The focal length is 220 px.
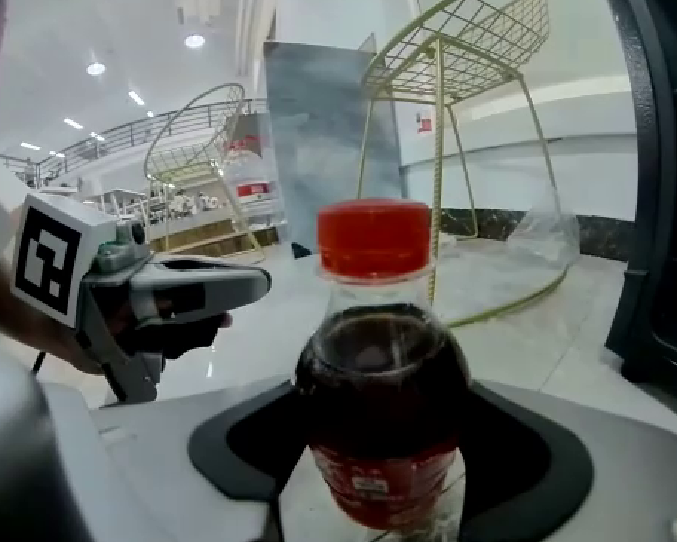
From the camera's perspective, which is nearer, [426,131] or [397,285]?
[397,285]

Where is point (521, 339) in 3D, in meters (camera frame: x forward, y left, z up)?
(0.207, -0.216, -0.085)

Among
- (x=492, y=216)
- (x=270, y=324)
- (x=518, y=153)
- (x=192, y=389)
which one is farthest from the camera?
(x=492, y=216)

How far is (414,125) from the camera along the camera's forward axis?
2.671 ft

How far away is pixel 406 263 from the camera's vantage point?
0.068 metres

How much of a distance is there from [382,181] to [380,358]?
0.926 meters

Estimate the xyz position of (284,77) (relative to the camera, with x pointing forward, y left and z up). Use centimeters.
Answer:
(65.8, 22.1, 68.0)

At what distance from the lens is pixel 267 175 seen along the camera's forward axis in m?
1.177

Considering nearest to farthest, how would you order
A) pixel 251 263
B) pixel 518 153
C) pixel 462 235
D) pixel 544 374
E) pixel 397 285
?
pixel 397 285 < pixel 544 374 < pixel 518 153 < pixel 462 235 < pixel 251 263

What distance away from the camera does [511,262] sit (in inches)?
16.46

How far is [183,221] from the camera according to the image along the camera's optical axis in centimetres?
138.9

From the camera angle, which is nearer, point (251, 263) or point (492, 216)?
point (492, 216)

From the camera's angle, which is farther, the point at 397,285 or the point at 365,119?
the point at 365,119

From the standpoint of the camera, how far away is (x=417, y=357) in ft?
0.226

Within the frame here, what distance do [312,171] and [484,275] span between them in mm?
663

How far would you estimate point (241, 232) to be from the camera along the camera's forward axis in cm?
125.6

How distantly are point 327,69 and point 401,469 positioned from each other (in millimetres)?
1054

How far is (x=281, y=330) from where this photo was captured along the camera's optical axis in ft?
1.186

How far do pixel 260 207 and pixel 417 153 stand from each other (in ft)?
2.887

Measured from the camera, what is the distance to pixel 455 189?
2.291 feet

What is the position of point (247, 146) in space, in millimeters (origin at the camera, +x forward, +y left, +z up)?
(1188, 547, 708)

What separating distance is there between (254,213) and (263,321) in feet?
3.258

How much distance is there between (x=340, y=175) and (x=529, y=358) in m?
0.811
